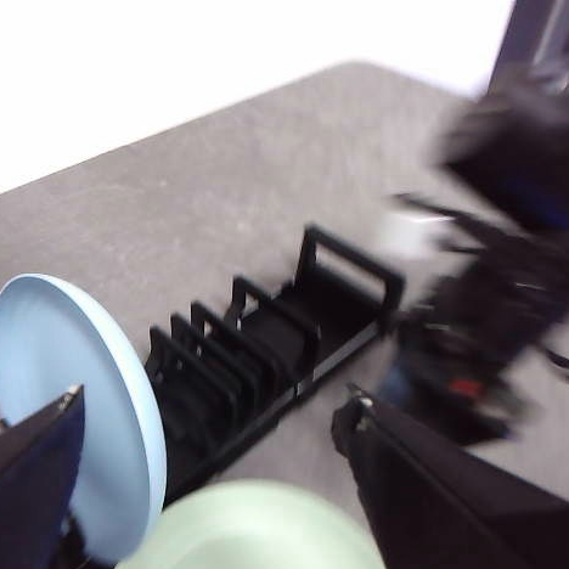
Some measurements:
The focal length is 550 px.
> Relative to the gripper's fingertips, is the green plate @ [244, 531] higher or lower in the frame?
Lower.
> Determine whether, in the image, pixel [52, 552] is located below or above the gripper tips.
Below.
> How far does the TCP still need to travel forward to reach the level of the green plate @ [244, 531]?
21.5 cm.
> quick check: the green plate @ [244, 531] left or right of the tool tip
Right.
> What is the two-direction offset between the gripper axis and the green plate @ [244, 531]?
Right: 2.3 cm, down: 24.5 cm.
